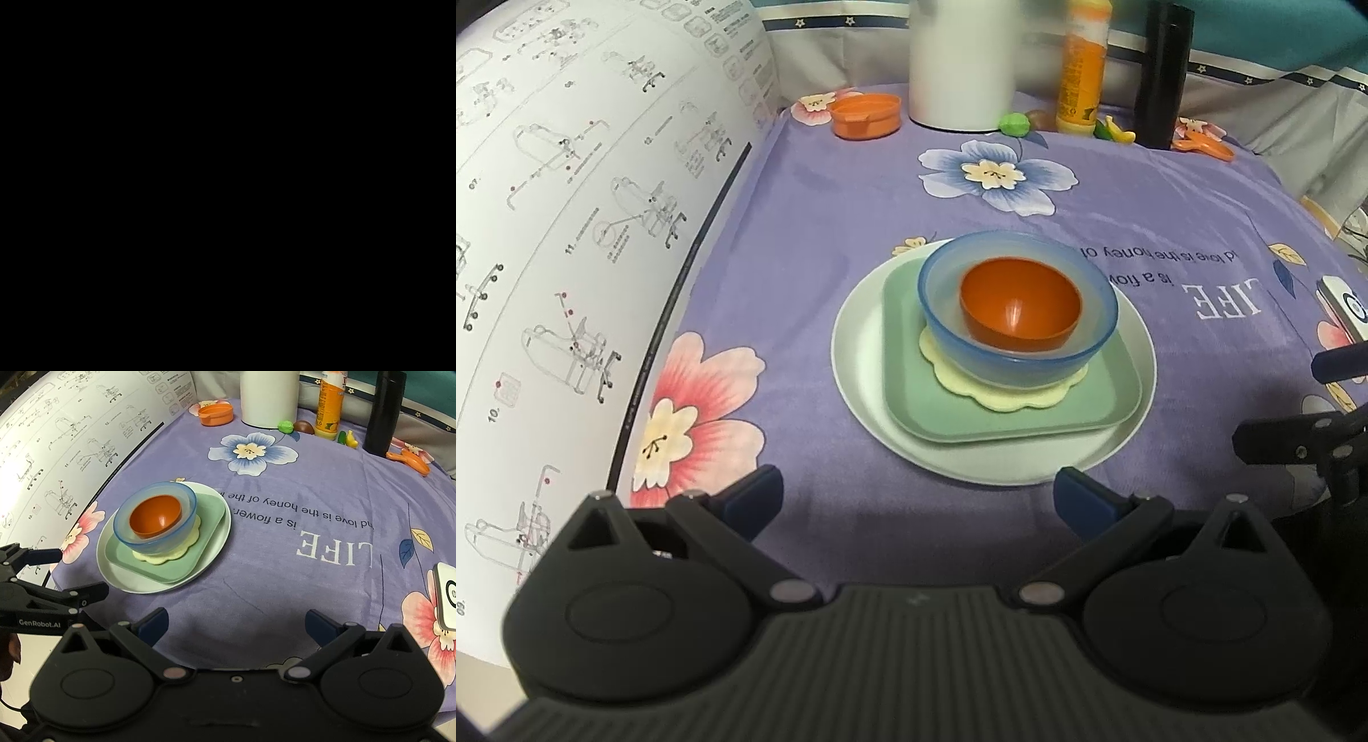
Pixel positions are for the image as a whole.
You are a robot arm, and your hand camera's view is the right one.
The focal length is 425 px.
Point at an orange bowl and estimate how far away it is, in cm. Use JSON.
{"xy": [1018, 311], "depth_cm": 23.4}
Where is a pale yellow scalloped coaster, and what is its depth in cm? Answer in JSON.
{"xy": [1004, 397], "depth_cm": 21.2}
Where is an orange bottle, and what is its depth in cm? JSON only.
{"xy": [1080, 69], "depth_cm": 40.3}
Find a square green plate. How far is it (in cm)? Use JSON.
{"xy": [912, 400], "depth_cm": 22.4}
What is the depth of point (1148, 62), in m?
0.400
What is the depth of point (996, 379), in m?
0.200
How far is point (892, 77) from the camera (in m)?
0.554
